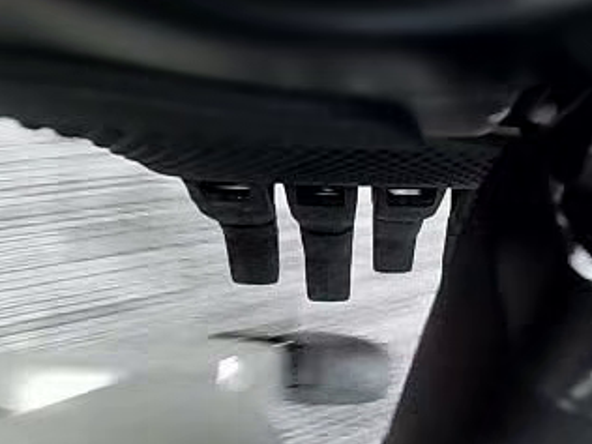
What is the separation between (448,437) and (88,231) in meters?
0.563

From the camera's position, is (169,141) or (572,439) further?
(169,141)

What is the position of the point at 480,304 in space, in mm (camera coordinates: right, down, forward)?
(21, 9, 62)

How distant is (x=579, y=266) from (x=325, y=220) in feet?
0.365

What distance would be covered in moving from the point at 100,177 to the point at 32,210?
6.4 centimetres

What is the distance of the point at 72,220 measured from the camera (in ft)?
1.932

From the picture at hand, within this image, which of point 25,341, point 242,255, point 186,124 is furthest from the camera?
point 25,341

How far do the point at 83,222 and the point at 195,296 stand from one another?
0.123 metres

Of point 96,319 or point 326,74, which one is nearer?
point 326,74

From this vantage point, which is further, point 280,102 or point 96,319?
point 96,319

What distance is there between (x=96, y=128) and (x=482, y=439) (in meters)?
0.062

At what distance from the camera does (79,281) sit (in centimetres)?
58.3

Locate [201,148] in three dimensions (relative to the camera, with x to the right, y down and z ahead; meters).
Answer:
(-0.013, -0.010, 0.085)

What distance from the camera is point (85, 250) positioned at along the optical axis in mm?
587

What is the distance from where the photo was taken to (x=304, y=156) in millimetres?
90

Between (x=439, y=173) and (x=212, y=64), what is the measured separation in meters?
0.042

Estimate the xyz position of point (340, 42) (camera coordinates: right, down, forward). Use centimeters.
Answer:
(0.4, -1.7, 5.6)

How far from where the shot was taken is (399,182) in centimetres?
9.8

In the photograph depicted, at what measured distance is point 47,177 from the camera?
1.942 ft

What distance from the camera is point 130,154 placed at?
0.092 meters

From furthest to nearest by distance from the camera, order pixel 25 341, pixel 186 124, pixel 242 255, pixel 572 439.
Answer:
pixel 25 341 > pixel 242 255 > pixel 186 124 > pixel 572 439

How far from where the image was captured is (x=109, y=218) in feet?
1.942

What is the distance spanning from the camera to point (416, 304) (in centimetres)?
61.9
